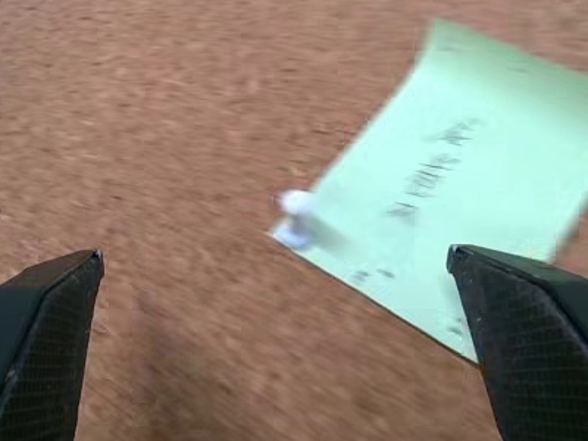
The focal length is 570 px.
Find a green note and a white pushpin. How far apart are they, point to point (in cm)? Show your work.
Green note: pixel (496, 141), depth ≈ 13.8 cm
White pushpin: pixel (296, 203), depth ≈ 12.2 cm
Offset across the image ≈ 5.3 cm
Depth offset = 13.8 − 12.2 = 1.6 cm
Total distance = √(offset across the image² + depth offset²) = √(5.3² + 1.6²) = 5.5 cm
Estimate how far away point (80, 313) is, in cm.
9.2
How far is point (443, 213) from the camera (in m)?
0.128
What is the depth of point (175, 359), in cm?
11.7
